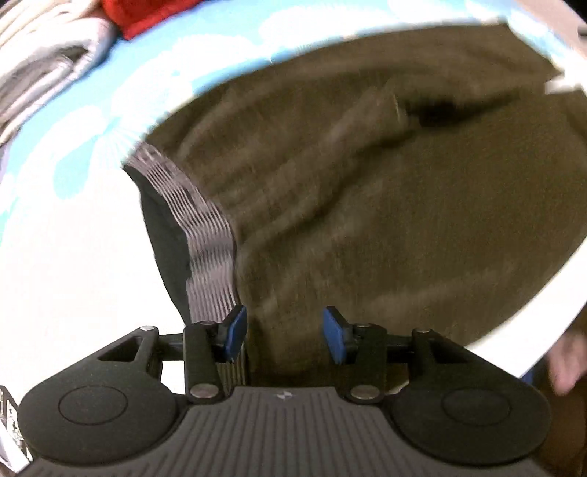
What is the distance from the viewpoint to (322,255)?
19.3cm

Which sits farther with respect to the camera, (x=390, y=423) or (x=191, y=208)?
(x=191, y=208)

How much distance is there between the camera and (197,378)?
66 mm

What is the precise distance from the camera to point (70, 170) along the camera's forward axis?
1.067 ft

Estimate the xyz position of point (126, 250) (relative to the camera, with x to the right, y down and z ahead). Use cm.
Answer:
(-16.9, 0.4, 25.4)

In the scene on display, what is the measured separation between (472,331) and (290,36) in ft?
1.585

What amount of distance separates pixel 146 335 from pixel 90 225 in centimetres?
27.5

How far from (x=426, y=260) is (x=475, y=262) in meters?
0.049

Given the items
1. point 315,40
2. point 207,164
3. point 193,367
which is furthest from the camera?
point 315,40

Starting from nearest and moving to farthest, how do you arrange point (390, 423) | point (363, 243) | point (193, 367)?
point (390, 423) → point (193, 367) → point (363, 243)

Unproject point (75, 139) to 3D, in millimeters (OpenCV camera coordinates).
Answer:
(-381, -193, 356)

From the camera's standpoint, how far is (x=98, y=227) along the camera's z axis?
27.2 cm

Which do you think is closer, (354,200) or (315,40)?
(354,200)

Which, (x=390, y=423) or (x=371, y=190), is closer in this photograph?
(x=390, y=423)

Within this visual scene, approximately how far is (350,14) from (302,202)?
47.7 cm

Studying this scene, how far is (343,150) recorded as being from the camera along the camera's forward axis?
21.5cm

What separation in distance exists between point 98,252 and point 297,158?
0.240 metres

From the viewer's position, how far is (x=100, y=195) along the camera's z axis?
0.953 feet

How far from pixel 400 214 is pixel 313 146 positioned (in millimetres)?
91

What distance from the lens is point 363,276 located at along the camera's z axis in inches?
7.43

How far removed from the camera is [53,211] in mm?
300

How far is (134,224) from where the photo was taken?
10.42 inches

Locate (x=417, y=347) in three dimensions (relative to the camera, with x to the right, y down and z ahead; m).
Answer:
(0.045, 0.035, 0.083)
